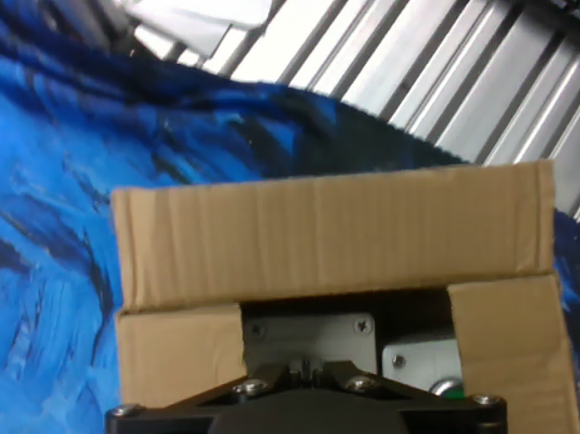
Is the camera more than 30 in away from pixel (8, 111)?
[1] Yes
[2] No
[2]
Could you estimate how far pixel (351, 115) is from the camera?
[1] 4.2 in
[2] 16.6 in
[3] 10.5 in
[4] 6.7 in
[2]
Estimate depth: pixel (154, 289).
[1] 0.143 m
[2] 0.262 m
[2]
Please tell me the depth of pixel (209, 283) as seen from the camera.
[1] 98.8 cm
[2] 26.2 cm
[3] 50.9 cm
[2]
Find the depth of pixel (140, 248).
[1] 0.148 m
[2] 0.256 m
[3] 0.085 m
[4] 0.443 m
[2]
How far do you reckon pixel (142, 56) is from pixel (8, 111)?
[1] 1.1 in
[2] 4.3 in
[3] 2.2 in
[2]
